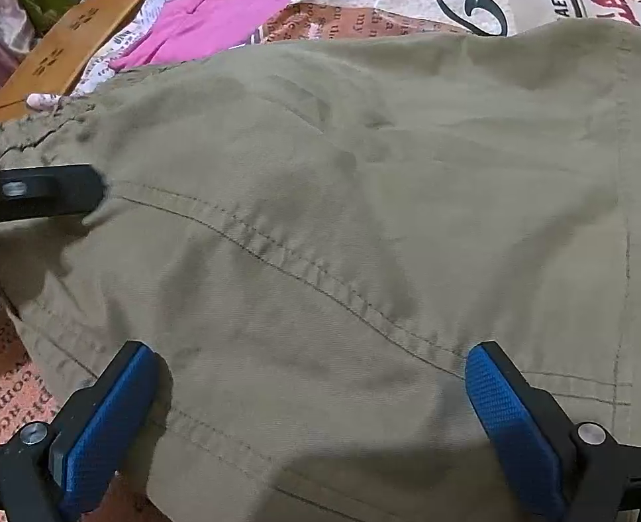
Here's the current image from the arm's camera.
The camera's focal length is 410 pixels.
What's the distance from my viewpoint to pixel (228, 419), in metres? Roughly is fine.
0.11 metres
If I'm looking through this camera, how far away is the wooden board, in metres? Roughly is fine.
0.56 metres
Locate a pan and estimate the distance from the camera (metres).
I don't see any pan in this image.
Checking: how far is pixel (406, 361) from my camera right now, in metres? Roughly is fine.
0.12 metres
